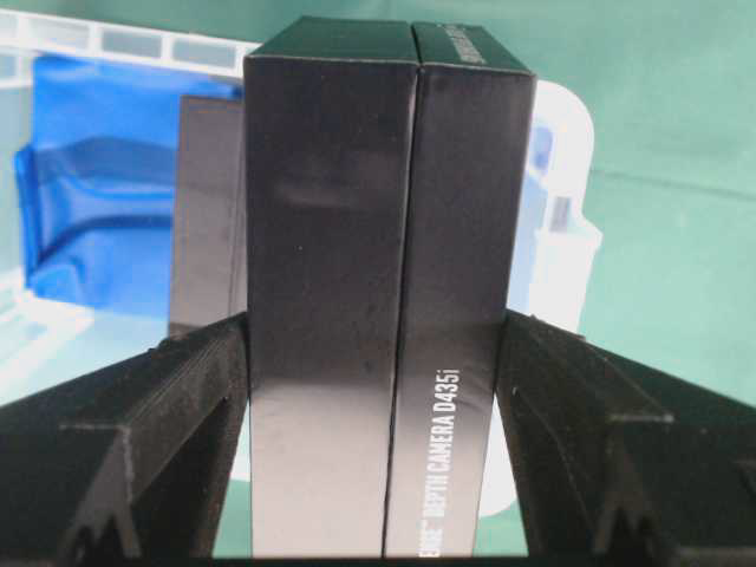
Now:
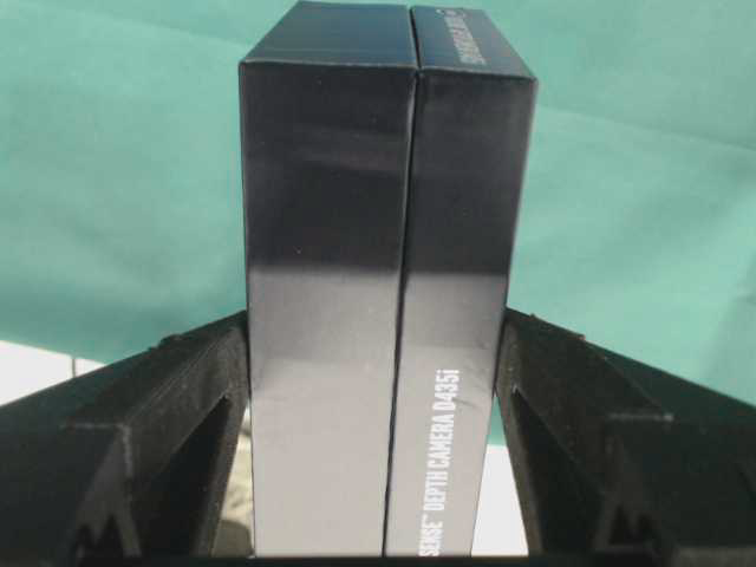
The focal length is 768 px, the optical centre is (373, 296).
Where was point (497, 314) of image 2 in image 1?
moved
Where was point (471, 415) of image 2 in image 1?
moved
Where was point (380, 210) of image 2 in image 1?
moved
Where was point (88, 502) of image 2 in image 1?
on the gripper
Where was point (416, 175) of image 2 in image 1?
moved
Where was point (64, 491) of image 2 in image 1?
on the gripper
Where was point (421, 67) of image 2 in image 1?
moved
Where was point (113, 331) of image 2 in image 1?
out of view
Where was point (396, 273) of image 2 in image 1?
moved
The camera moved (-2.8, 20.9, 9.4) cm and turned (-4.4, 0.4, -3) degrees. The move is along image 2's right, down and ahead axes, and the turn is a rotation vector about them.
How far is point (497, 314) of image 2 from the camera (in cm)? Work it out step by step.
Match in image 1: it moved, so can't triangulate
Depth ~ 14.0 cm
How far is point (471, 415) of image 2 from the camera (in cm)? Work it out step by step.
Match in image 1: it moved, so can't triangulate
Depth ~ 15.1 cm
